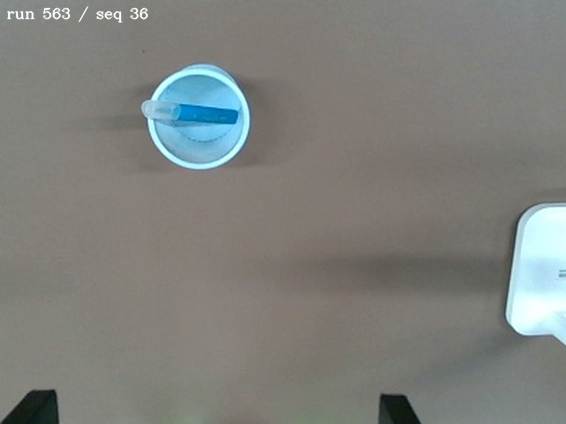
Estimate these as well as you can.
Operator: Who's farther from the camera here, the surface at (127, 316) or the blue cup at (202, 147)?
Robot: The surface at (127, 316).
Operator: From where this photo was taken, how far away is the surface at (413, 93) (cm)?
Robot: 59.1 centimetres.
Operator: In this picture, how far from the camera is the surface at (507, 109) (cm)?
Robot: 60.6 centimetres.
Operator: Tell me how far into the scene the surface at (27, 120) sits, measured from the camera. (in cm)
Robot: 56.1 centimetres.
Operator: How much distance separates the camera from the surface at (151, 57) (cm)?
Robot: 55.2 centimetres.
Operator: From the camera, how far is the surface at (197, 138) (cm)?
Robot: 57.9 centimetres.
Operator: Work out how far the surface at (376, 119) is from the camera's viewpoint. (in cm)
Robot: 59.6 centimetres.
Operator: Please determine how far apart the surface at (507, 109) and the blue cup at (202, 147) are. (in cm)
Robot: 33.6 centimetres.
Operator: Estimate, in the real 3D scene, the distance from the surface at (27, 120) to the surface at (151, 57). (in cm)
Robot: 14.9 centimetres.
